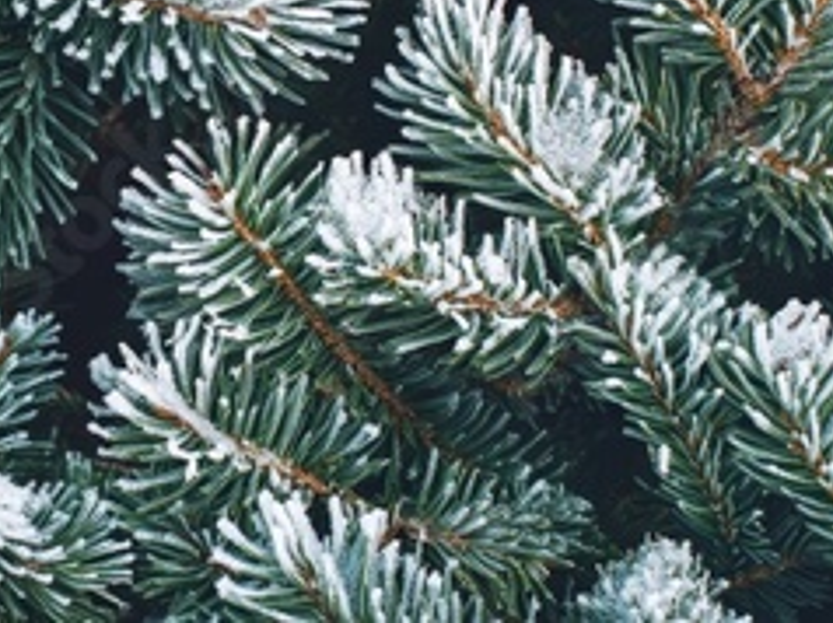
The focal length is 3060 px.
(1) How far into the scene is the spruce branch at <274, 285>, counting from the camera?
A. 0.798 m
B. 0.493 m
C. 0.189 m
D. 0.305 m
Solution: A.
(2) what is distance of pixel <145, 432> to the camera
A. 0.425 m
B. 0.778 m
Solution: B.
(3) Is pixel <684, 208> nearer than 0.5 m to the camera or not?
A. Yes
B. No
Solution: B.
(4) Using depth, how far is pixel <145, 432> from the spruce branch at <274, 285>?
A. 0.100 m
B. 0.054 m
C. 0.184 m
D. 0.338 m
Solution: B.
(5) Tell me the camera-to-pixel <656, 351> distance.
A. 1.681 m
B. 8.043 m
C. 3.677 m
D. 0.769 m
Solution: D.
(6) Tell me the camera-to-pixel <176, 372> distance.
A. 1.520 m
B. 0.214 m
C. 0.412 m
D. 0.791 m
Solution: D.
